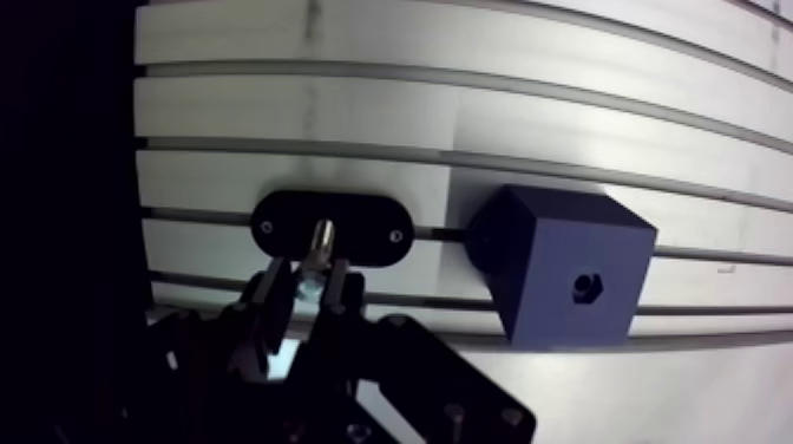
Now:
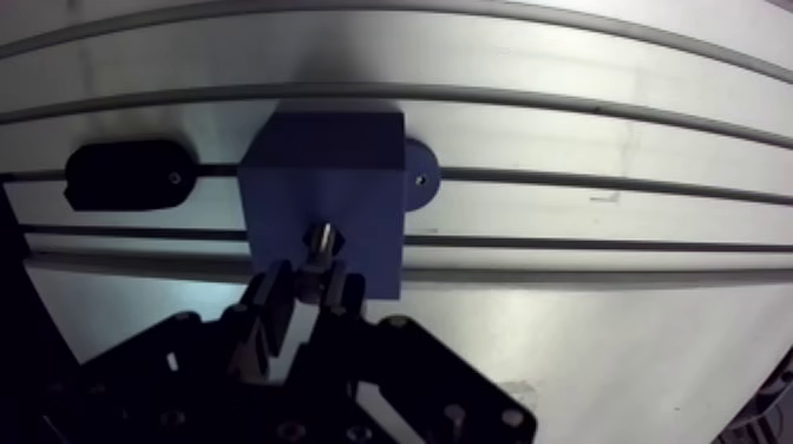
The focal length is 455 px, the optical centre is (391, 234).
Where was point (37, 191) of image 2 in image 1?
[191, 234]
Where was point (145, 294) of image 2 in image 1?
hidden
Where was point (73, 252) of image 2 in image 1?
[217, 310]
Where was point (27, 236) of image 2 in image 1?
[154, 285]
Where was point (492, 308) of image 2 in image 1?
[640, 371]
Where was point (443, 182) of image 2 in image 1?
hidden
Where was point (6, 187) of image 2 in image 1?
[144, 224]
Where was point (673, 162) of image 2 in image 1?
[768, 238]
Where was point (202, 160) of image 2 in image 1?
[423, 222]
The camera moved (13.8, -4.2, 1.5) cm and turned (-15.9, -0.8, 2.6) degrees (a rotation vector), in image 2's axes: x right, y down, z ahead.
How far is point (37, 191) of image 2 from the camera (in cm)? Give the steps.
Match in image 1: (191, 234)
Lens distortion: too large to triangulate
Depth by eye ≈ 27.1 cm
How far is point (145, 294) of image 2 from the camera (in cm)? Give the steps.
Match in image 1: hidden, so can't triangulate
Depth by eye ≈ 31.4 cm
